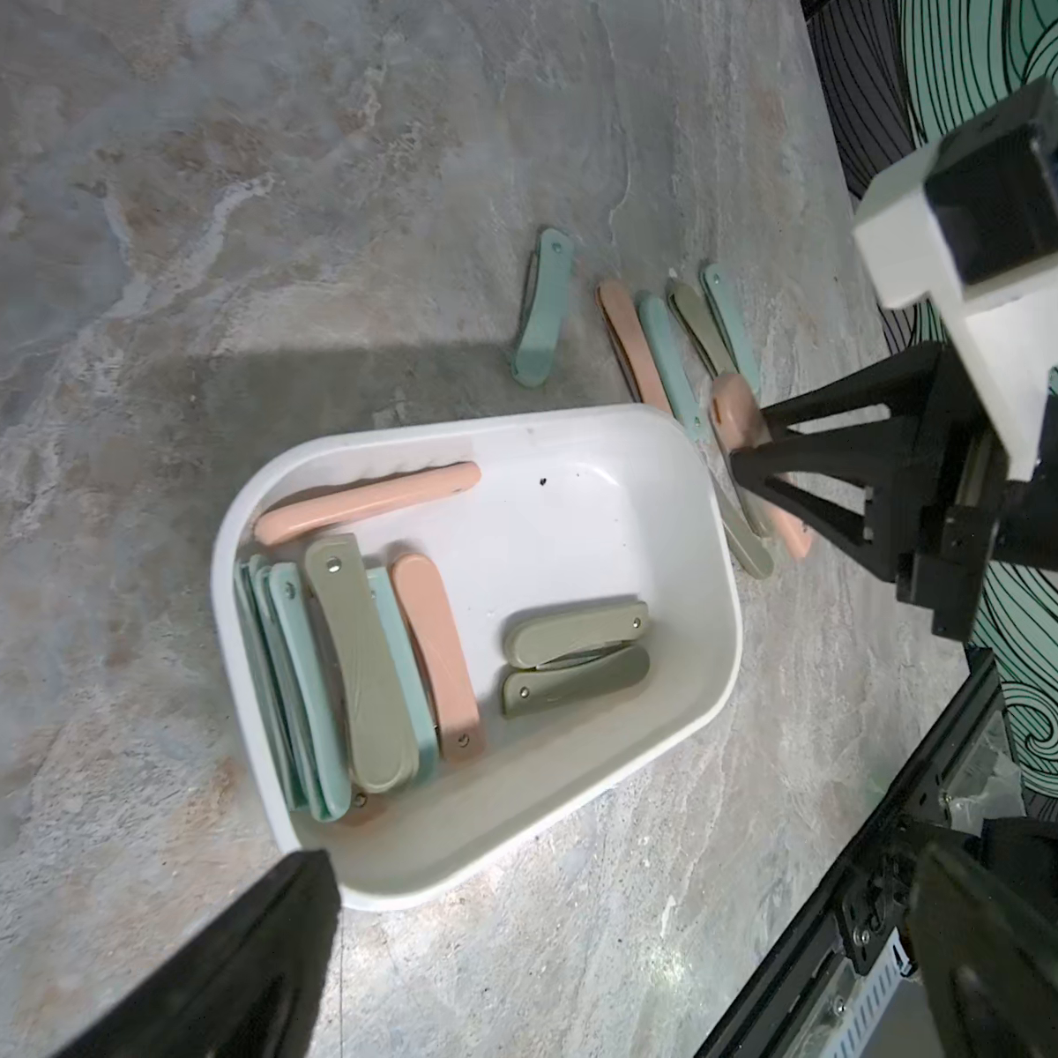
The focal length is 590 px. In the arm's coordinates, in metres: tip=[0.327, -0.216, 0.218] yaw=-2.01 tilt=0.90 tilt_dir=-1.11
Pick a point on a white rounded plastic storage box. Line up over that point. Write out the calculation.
White rounded plastic storage box: at (584, 519)
Going straight down, the gripper lands at: (336, 748)
Offset right in the image ≈ 0.136 m
Offset up in the image ≈ 0.110 m
Image right, in the arm's axes = (cos(yaw), sin(yaw)) = (cos(-2.01), sin(-2.01)) = (-0.425, -0.905)
Image up, in the arm's axes = (-sin(yaw), cos(yaw)) = (0.905, -0.425)
Move = offset right × image right + offset up × image up = 0.136 × (-0.425, -0.905) + 0.110 × (0.905, -0.425) = (0.042, -0.170) m
Goal = tip + move = (0.327, -0.216) + (0.042, -0.170) = (0.369, -0.386) m
Length of the move = √(0.042² + (-0.170)²) = 0.175 m
Lined up before moving (within 0.02 m)? 0.175 ≥ 0.02, so no
